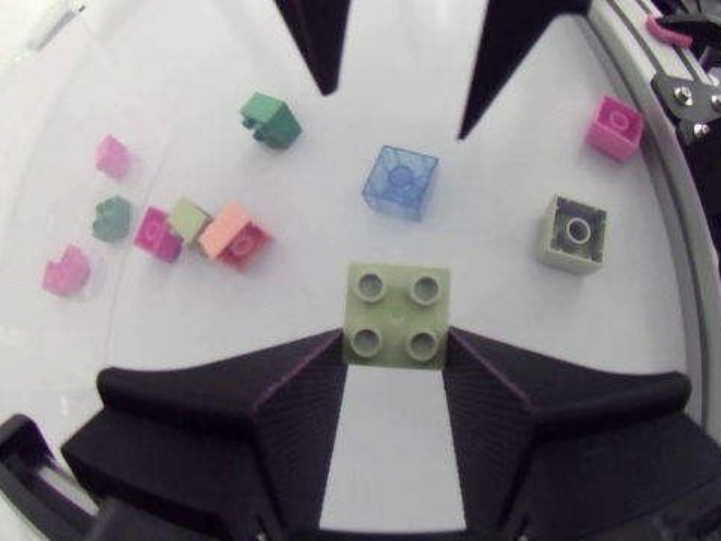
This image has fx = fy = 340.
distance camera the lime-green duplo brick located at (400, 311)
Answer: roughly 0.097 m
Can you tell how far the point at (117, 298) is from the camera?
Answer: roughly 0.229 m
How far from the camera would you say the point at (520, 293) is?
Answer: roughly 0.161 m
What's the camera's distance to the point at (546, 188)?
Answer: roughly 0.170 m
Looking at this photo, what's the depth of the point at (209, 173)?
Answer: roughly 0.233 m
